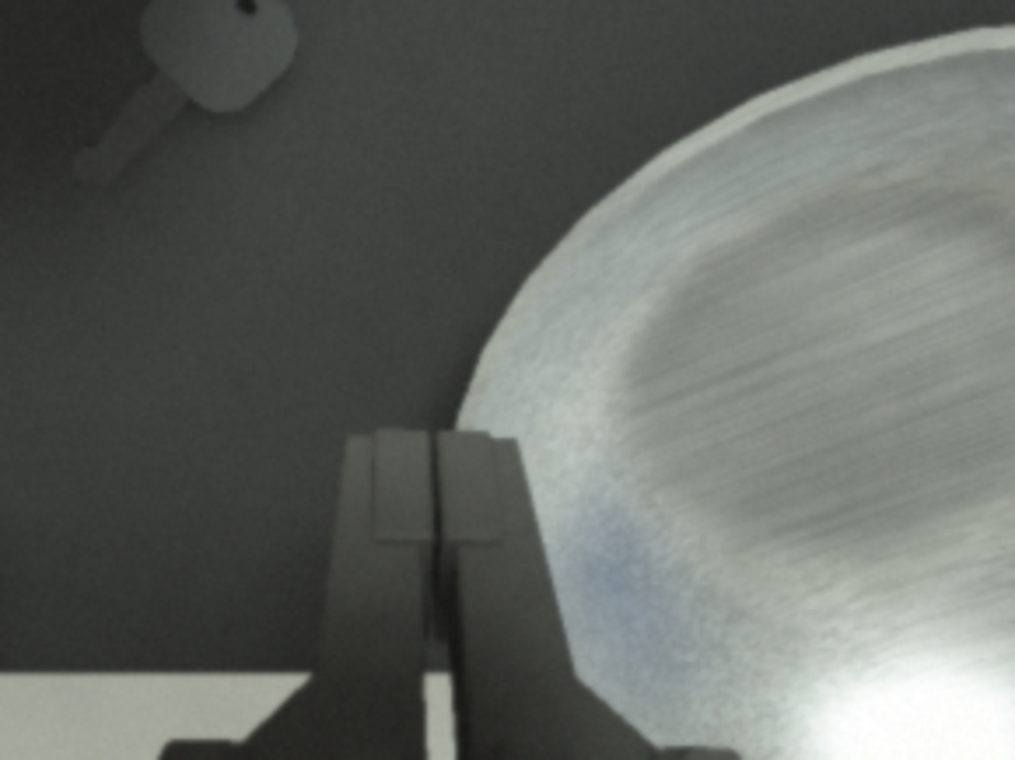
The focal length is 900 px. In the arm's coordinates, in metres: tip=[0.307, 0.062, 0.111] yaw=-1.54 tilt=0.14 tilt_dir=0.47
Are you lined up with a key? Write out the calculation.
Key: at (197, 54)
Going straight down, the gripper lands at: (434, 247)
Gap right in the image ≈ -0.045 m
Gap up in the image ≈ 0.039 m
Image right, in the arm's axes = (cos(yaw), sin(yaw)) = (cos(-1.54), sin(-1.54)) = (0.031, -1.000)
Image up, in the arm's axes = (-sin(yaw), cos(yaw)) = (1.000, 0.031)
Move = gap right × image right + gap up × image up = -0.045 × (0.031, -1.000) + 0.039 × (1.000, 0.031) = (0.038, 0.046) m
Target = tip + move = (0.307, 0.062) + (0.038, 0.046) = (0.345, 0.108) m
Distance to move = √(0.038² + 0.046²) = 0.060 m
Lined up (within 0.02 m)? 0.060 ≥ 0.02, so no
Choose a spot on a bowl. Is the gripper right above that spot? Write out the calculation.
Bowl: at (918, 411)
Going straight down, the gripper lands at: (434, 247)
Gap right in the image ≈ 0.103 m
Gap up in the image ≈ -0.031 m
Image right, in the arm's axes = (cos(yaw), sin(yaw)) = (cos(-1.54), sin(-1.54)) = (0.031, -1.000)
Image up, in the arm's axes = (-sin(yaw), cos(yaw)) = (1.000, 0.031)
Move = gap right × image right + gap up × image up = 0.103 × (0.031, -1.000) + (-0.031) × (1.000, 0.031) = (-0.028, -0.104) m
Target = tip + move = (0.307, 0.062) + (-0.028, -0.104) = (0.279, -0.042) m
Distance to move = √((-0.028)² + (-0.104)²) = 0.108 m
Lined up (within 0.02 m)? 0.108 ≥ 0.02, so no
